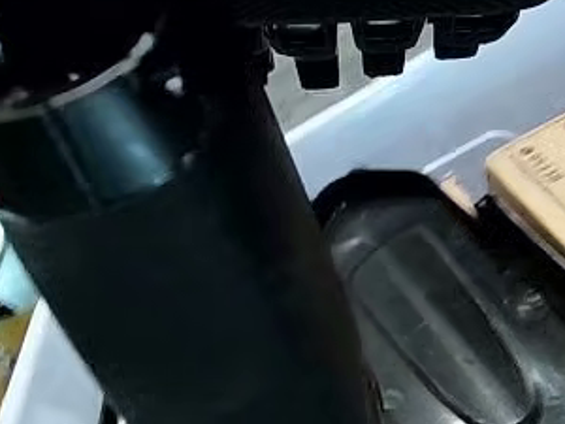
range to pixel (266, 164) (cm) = 6.8
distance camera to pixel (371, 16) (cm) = 6.3
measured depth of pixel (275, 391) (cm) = 7.4
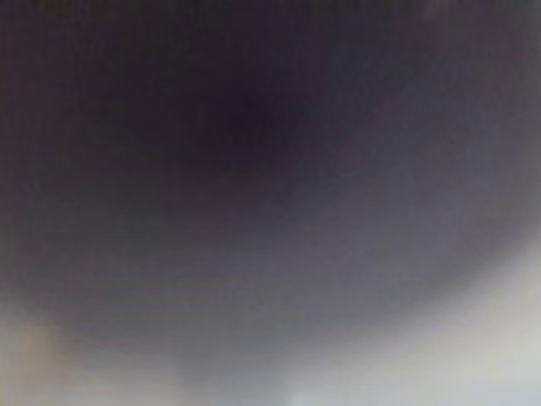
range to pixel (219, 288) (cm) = 8.2
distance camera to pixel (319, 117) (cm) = 7.3
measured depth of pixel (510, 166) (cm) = 6.9
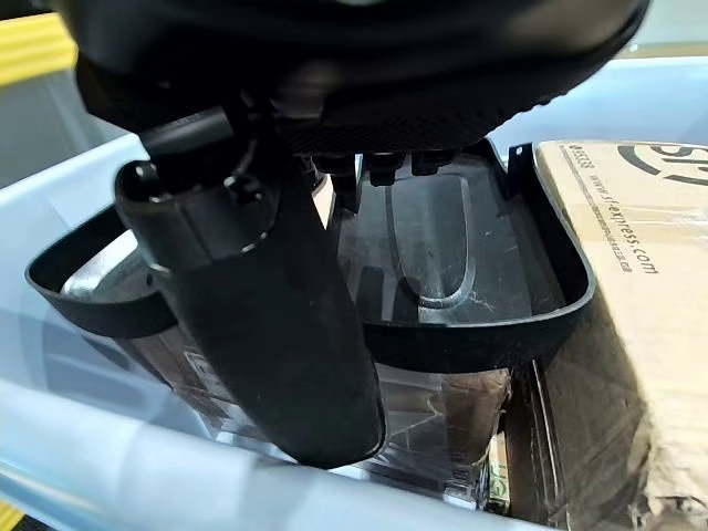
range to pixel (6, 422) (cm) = 14.3
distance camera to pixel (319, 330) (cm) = 7.3
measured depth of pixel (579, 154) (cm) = 22.9
